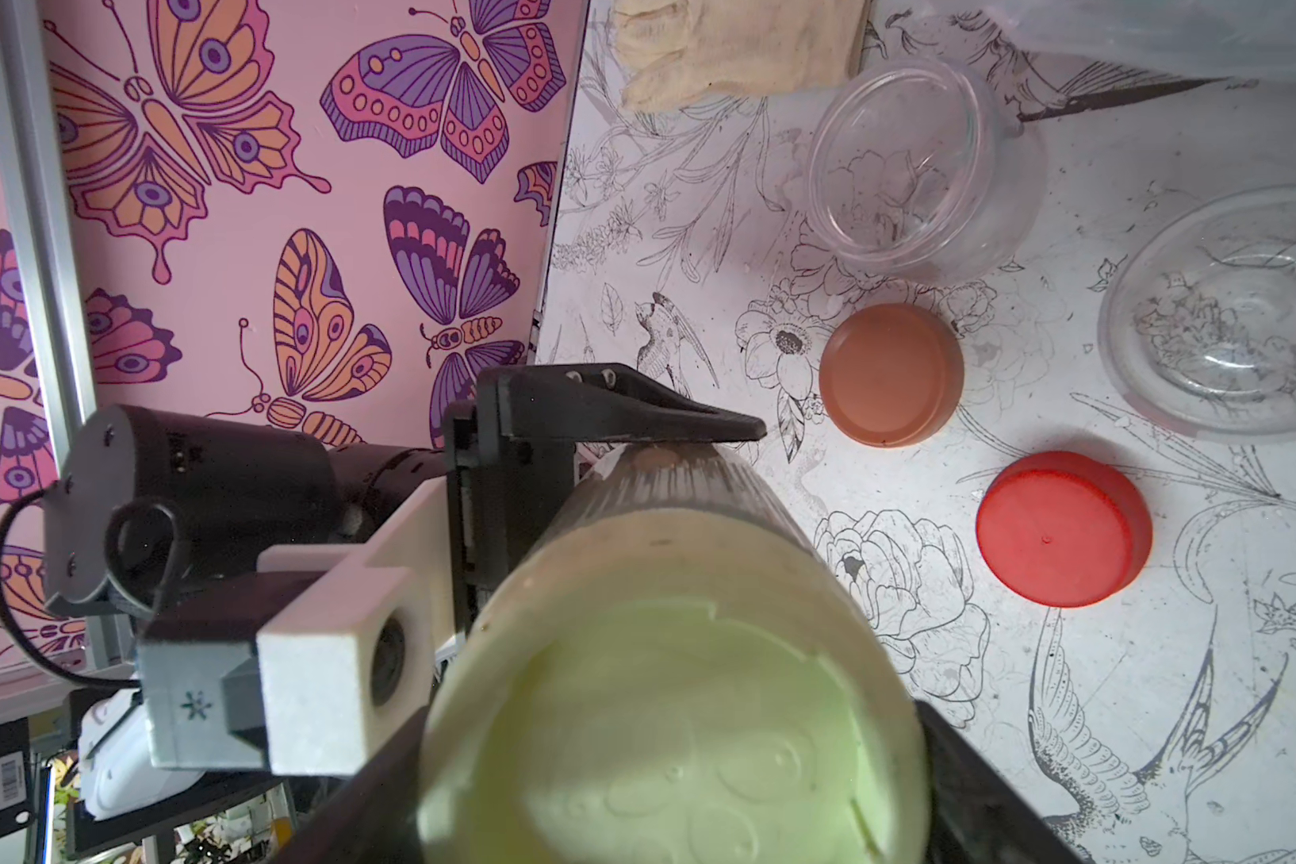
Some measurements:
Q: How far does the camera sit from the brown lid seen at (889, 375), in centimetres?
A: Approx. 32.2 cm
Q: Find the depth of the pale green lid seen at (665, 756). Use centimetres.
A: Approx. 8.0 cm
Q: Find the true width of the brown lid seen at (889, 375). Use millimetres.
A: Approx. 83 mm
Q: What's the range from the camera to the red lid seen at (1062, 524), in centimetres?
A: Approx. 25.7 cm
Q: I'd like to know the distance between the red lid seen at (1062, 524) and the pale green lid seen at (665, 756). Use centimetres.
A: Approx. 25.9 cm
